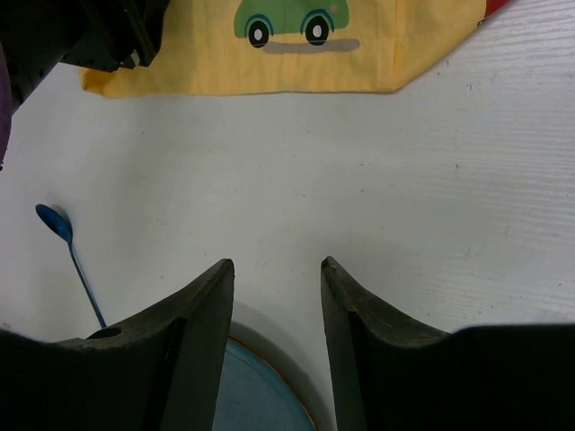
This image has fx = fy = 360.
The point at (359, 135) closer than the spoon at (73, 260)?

yes

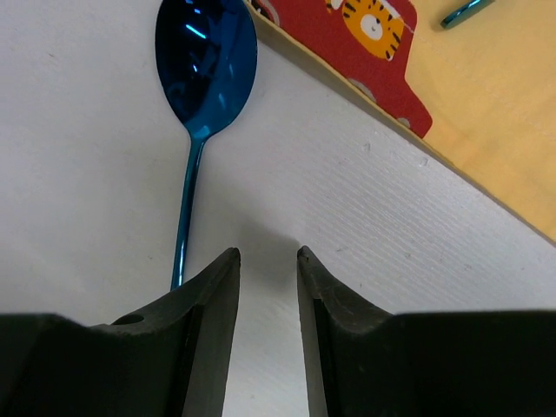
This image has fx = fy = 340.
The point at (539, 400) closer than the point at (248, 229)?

yes

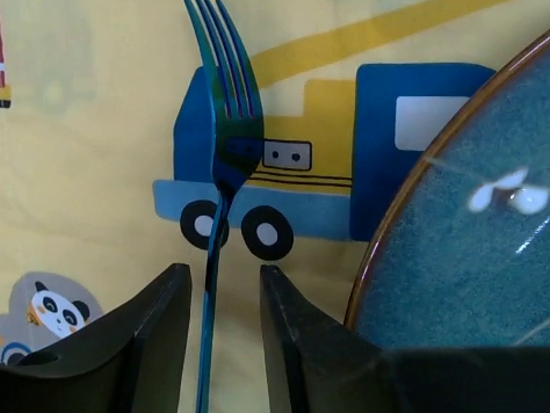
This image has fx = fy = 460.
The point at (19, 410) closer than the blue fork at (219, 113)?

yes

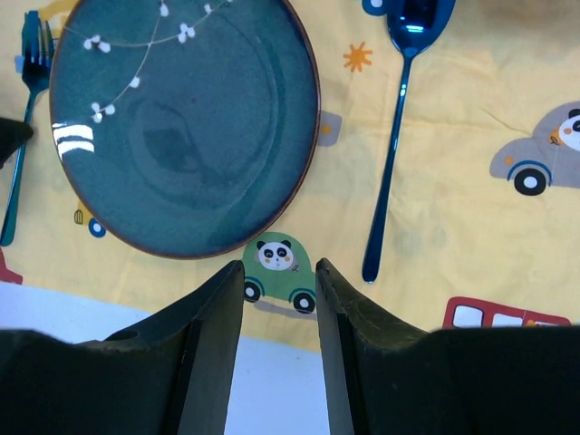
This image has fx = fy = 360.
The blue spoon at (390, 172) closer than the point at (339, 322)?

no

